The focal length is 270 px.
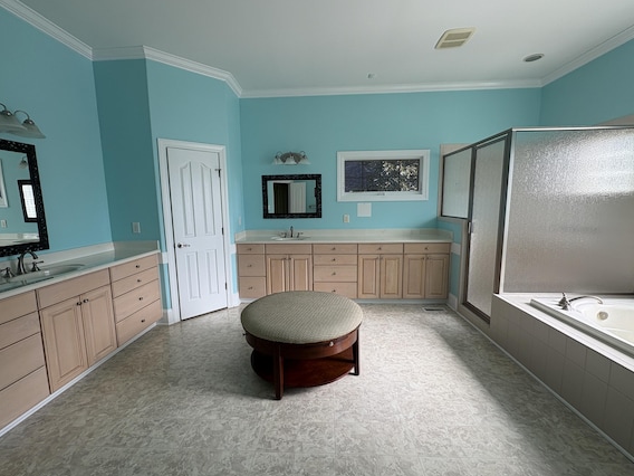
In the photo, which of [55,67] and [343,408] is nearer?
[343,408]

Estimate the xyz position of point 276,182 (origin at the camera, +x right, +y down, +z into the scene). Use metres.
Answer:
(-0.59, -0.79, 3.87)

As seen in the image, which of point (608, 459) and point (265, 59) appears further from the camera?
point (265, 59)

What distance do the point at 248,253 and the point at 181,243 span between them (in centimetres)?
84

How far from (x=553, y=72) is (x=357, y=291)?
3565 mm

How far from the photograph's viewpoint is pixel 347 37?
253 cm

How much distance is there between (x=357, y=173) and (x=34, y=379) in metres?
3.69

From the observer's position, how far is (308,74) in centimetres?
327

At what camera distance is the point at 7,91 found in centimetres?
197

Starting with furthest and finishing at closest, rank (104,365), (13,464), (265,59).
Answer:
1. (265,59)
2. (104,365)
3. (13,464)

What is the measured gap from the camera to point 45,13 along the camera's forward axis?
213 centimetres

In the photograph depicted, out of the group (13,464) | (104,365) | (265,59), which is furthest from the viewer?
(265,59)

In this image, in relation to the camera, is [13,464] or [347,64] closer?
[13,464]

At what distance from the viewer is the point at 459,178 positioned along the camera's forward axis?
3.42 meters

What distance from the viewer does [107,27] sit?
7.58 ft

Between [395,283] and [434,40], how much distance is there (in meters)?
2.64

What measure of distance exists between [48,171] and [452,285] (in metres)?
4.37

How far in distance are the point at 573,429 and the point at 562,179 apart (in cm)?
189

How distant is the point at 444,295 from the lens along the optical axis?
3.54 metres

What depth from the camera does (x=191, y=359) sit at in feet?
7.66

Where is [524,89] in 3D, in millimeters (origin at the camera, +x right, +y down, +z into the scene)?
(2714, -1940, 3600)

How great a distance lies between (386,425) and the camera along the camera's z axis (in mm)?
1630

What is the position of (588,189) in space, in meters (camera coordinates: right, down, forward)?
(2.32, -0.41, 2.34)
